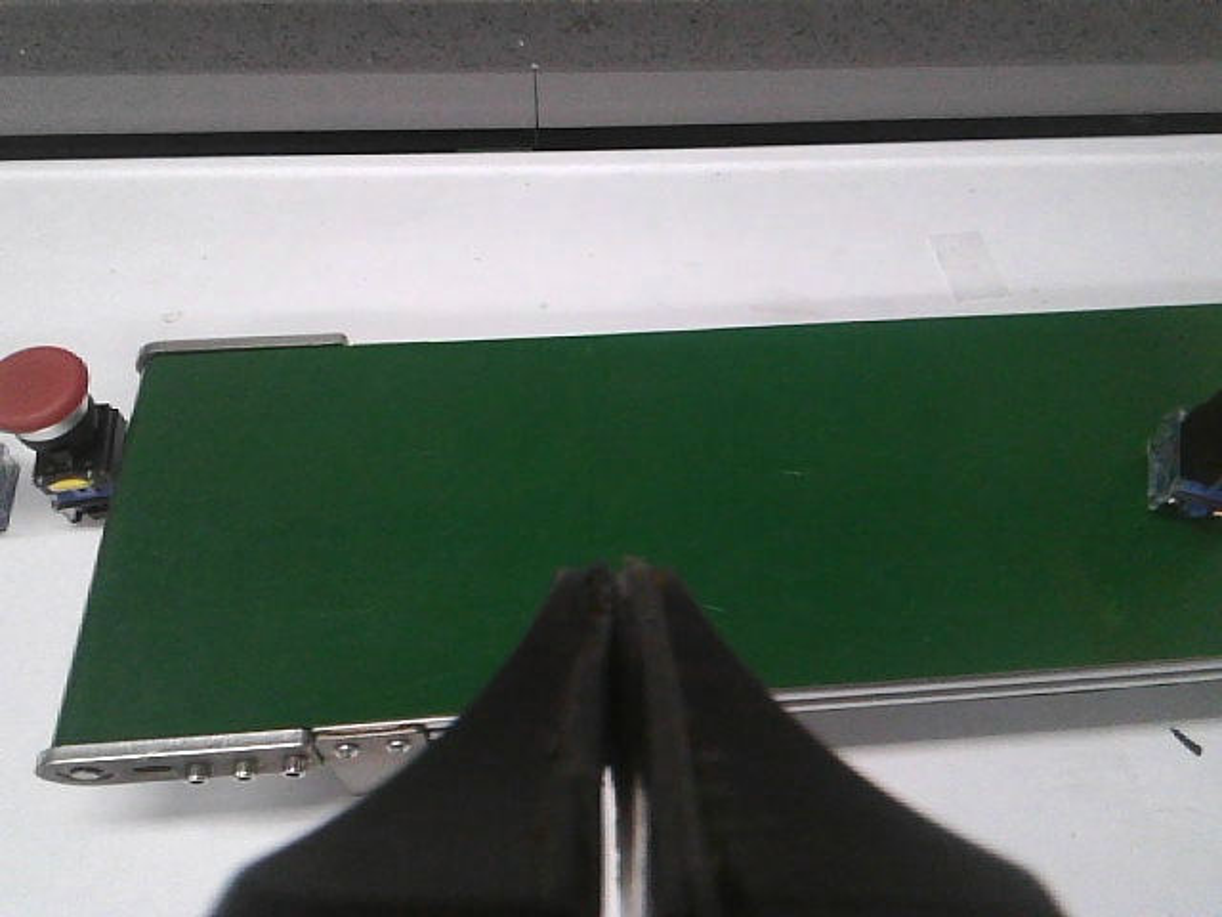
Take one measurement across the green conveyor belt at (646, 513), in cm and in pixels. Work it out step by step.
Physical size ≈ 36.5 cm
Endpoints: (102, 550), (1145, 481)
Size in pixels = √((1145 - 102)² + (550 - 481)²) = 1045 px
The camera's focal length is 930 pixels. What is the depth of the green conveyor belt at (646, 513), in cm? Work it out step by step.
Depth = focal length × physical size / size in pixels = 930 × 36.5 / 1045 = 32.5 cm
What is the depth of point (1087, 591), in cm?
31.8
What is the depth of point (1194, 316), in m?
0.39
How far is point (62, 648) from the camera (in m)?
0.36
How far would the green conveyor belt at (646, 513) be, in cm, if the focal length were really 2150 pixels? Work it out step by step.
Depth = focal length × physical size / size in pixels = 2150 × 36.5 / 1045 = 75.1 cm
